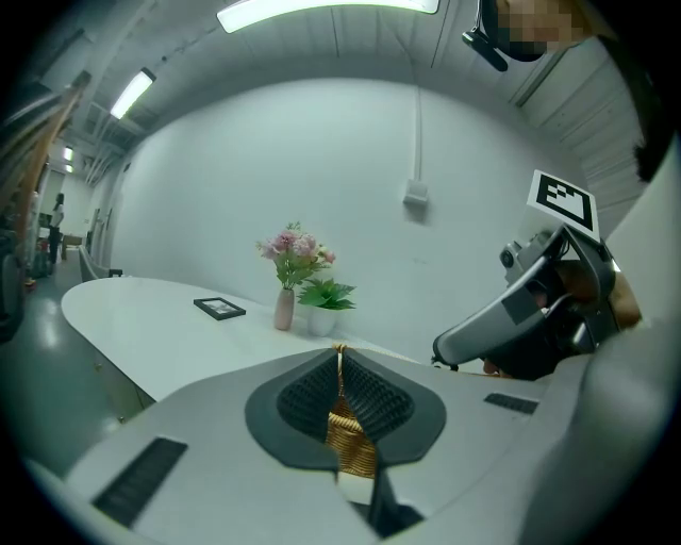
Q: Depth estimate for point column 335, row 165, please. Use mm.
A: 655 mm
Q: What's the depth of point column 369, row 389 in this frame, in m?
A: 0.071 m
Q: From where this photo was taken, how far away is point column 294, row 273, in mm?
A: 482 mm
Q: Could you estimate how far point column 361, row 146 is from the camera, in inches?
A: 25.5 in
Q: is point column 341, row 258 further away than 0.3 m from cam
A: yep
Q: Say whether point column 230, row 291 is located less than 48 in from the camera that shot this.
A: yep
